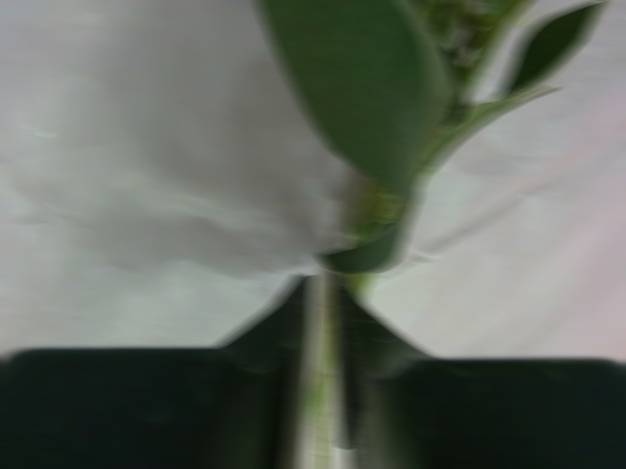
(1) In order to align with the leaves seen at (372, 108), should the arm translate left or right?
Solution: The answer is right.
